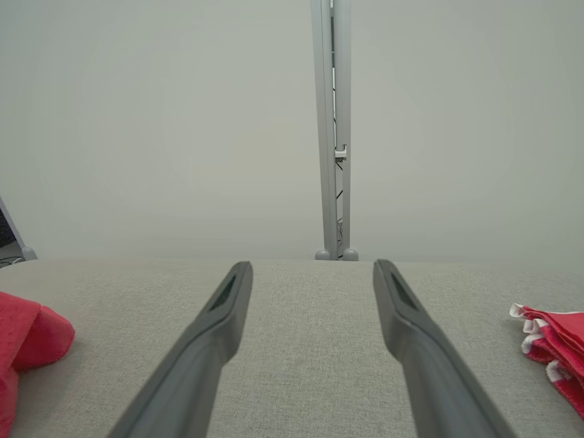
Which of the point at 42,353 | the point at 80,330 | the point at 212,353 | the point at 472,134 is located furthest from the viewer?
the point at 472,134

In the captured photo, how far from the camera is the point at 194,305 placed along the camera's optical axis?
15.00 inches

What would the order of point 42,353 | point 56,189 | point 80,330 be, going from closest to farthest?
point 42,353
point 80,330
point 56,189

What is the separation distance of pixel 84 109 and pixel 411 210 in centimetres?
82.3

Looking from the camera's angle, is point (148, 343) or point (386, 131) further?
point (386, 131)

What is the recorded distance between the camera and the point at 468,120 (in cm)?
60.0

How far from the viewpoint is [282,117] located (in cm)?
67.8

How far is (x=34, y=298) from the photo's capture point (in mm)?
440

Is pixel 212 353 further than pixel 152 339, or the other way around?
pixel 152 339

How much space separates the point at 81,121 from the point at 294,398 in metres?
0.848

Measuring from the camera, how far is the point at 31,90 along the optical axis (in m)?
0.780

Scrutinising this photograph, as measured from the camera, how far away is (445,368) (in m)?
0.062

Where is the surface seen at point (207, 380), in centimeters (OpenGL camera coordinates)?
(-2.0, -3.7, -6.7)

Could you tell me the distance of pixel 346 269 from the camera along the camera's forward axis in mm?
456

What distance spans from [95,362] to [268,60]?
597mm

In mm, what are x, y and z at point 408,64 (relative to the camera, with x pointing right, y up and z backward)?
(226, 299, -593)

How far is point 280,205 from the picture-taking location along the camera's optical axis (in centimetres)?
76.0

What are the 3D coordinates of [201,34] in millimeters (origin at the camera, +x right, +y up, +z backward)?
(-185, 376, -650)

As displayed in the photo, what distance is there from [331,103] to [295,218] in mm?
277

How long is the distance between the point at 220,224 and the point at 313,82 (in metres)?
0.417

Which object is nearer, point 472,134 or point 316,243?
point 472,134

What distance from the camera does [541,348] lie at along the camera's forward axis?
0.828 ft

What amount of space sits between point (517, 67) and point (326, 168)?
0.410 m
